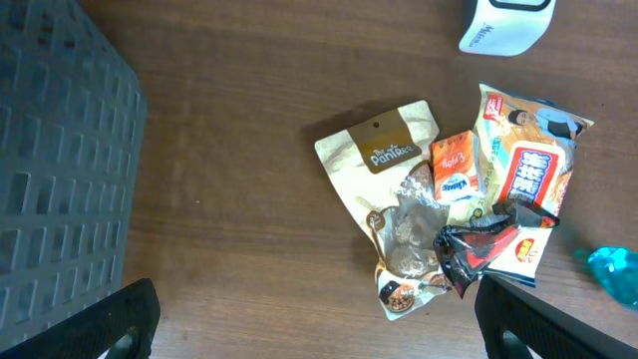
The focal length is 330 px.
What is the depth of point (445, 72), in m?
0.421
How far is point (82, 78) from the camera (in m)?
0.262
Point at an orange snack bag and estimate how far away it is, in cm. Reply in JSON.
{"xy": [460, 184], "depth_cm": 35.1}
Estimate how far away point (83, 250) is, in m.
0.291
